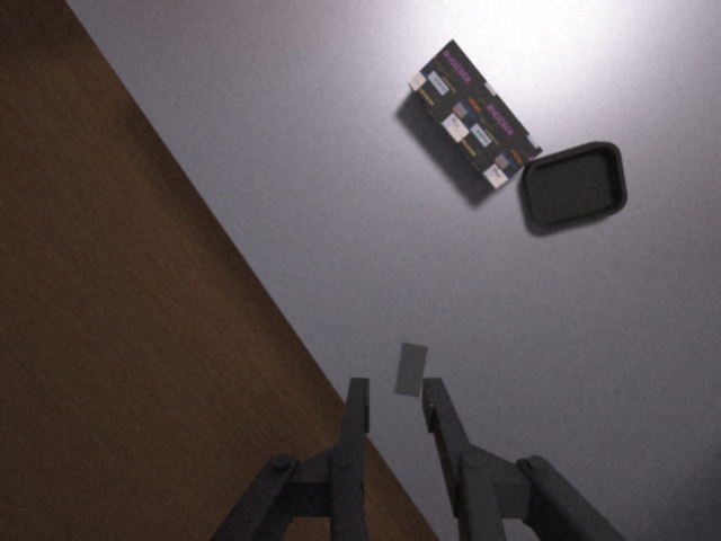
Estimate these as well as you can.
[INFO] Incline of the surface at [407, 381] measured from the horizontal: 0 degrees
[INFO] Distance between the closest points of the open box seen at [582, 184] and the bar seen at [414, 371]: 18.0 centimetres
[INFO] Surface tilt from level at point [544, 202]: 0 degrees
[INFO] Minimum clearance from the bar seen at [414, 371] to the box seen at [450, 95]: 19.6 centimetres
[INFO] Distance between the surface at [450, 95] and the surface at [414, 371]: 30.5 centimetres
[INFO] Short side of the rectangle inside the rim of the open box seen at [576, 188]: 6.0 centimetres
